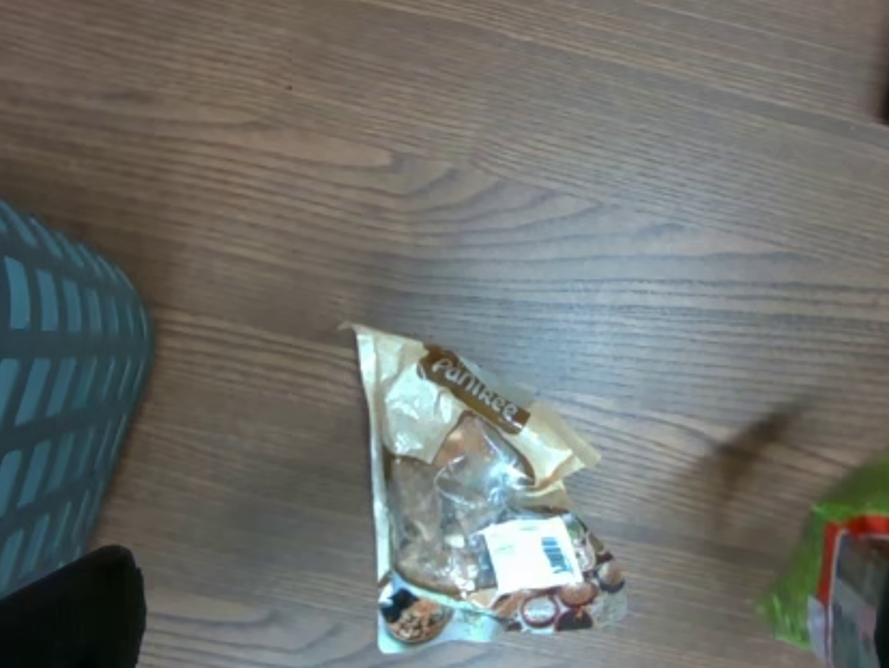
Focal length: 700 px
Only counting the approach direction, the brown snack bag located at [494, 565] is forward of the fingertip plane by 22.6cm.
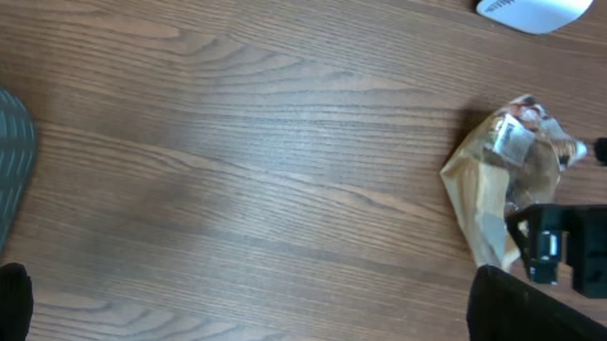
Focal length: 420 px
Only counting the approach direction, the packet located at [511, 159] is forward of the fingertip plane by 28.9cm.
